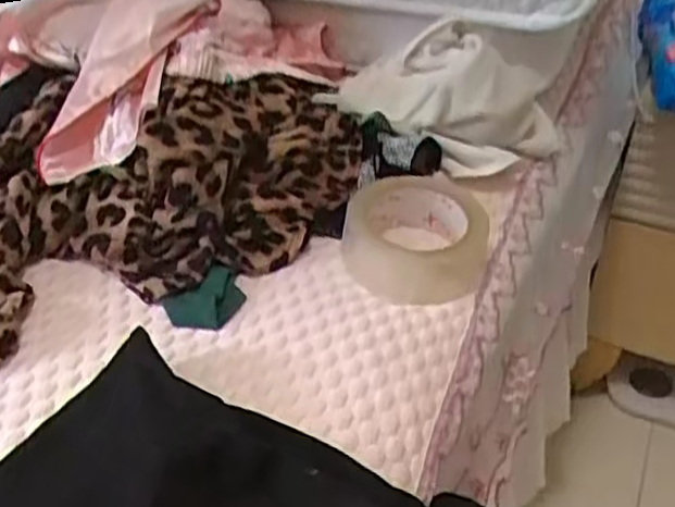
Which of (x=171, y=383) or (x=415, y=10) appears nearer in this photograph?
(x=171, y=383)

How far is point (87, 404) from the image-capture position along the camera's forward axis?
477 mm

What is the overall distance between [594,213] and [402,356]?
368mm

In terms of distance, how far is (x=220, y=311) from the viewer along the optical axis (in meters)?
0.564

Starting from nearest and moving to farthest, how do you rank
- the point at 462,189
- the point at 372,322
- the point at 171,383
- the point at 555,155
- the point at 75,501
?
the point at 75,501 < the point at 171,383 < the point at 372,322 < the point at 462,189 < the point at 555,155

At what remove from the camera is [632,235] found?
92.6cm

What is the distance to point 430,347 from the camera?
0.554 m

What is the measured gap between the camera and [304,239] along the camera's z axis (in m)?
0.619

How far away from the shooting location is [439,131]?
67.3 centimetres

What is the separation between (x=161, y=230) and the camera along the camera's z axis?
58.1cm

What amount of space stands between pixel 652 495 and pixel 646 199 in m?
0.479

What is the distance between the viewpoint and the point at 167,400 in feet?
1.567

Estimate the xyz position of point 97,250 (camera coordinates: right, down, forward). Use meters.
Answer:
(-0.180, -0.002, 0.585)

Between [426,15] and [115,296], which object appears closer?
[115,296]

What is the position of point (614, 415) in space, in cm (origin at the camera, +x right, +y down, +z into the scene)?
(37.9, 22.1, 109.7)

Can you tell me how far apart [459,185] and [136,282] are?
27.1 centimetres

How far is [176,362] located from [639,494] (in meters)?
0.859

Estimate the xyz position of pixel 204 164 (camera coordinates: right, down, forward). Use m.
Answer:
(-0.098, -0.066, 0.582)

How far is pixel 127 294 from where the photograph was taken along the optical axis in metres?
0.584

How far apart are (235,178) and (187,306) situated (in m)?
0.107

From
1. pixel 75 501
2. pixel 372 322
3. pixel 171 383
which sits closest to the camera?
pixel 75 501

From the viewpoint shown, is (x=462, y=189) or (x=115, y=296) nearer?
(x=115, y=296)

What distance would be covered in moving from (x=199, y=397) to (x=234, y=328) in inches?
2.95
